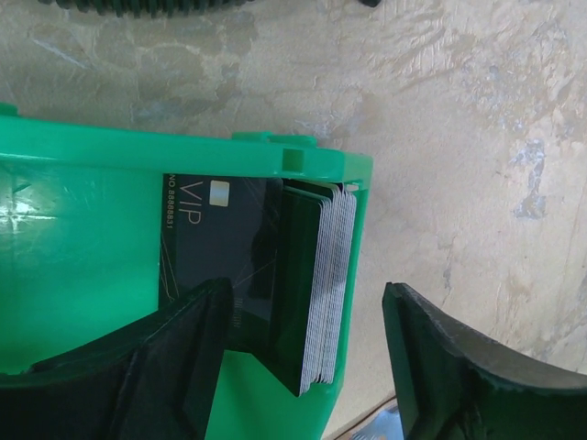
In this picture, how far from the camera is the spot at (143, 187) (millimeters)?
181

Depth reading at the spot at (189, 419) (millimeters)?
106

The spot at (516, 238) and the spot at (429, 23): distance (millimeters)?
157

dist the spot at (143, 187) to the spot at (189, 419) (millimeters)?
108

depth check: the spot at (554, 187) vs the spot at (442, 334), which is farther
spot at (554, 187)

